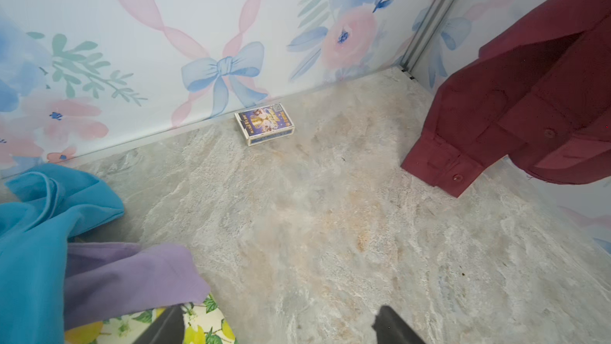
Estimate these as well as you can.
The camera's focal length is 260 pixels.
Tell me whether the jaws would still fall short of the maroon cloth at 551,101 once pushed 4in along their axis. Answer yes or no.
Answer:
Yes.
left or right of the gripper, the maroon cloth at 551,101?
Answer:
Right.
